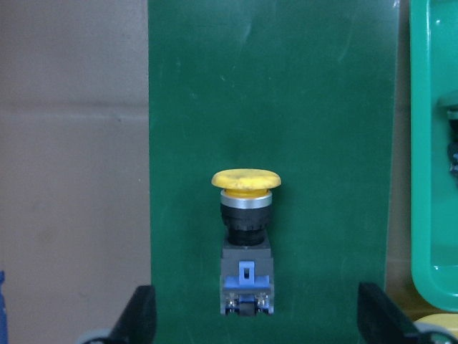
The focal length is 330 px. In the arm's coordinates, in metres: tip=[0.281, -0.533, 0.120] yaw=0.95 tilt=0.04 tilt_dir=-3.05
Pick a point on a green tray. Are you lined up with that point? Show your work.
Green tray: pixel (433, 18)
Spot straight below the gripper: (254, 278)
Gap right in the image ≈ 0.147 m
Gap up in the image ≈ 0.169 m
Image right, in the arm's axes = (cos(yaw), sin(yaw)) = (cos(0.95), sin(0.95)) = (0.582, 0.813)
Image up, in the arm's axes = (-sin(yaw), cos(yaw)) = (-0.813, 0.582)
Move = gap right × image right + gap up × image up = 0.147 × (0.582, 0.813) + 0.169 × (-0.813, 0.582) = (-0.052, 0.218) m
New position = tip + move = (0.281, -0.533) + (-0.052, 0.218) = (0.229, -0.315) m
Length of the move = √((-0.052)² + 0.218²) = 0.224 m
Lined up (within 0.02 m)? 0.224 ≥ 0.02, so no
